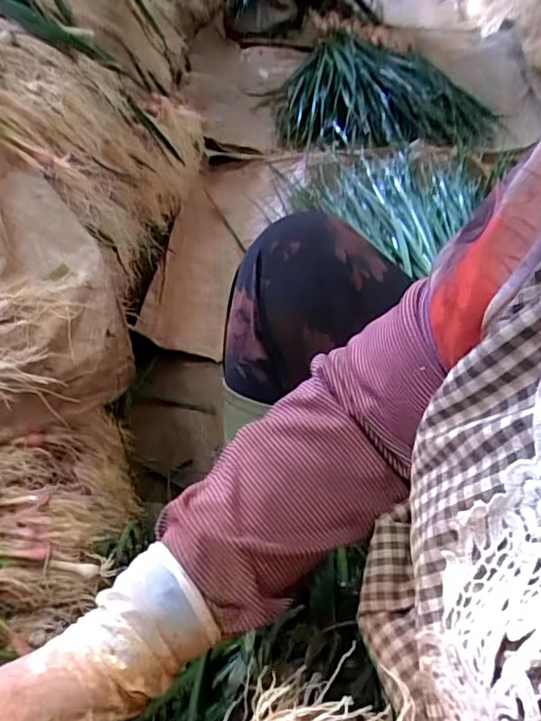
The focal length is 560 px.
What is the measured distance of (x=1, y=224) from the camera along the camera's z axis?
0.47 metres

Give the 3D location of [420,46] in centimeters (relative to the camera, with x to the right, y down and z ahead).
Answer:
(36.9, -77.3, 138.7)

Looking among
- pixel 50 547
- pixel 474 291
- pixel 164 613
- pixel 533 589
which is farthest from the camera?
pixel 50 547

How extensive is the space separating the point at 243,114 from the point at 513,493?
1.00 meters

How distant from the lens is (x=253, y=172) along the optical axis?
3.447 ft

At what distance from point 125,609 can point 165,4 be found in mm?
933

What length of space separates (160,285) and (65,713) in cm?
63.4

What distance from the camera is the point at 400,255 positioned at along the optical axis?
89.4 centimetres

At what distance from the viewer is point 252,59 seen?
1.23 metres

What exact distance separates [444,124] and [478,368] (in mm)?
1081

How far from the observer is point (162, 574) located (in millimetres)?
290

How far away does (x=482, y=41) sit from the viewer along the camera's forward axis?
135.7cm

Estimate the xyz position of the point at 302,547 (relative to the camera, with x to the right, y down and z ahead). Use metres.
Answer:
(0.017, 0.101, 0.304)

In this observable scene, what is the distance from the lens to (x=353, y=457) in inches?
12.26

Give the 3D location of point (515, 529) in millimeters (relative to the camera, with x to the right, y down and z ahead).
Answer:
(84, 58, 194)

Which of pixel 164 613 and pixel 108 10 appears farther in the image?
pixel 108 10

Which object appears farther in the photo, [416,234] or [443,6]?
[443,6]

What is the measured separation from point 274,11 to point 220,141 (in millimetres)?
417

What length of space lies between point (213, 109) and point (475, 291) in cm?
91.8

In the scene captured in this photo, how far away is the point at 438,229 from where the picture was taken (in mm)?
988

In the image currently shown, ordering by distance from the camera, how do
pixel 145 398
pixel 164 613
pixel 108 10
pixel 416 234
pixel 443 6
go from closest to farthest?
1. pixel 164 613
2. pixel 108 10
3. pixel 145 398
4. pixel 416 234
5. pixel 443 6

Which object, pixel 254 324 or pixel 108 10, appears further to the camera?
pixel 108 10

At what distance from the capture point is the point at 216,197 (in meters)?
1.02
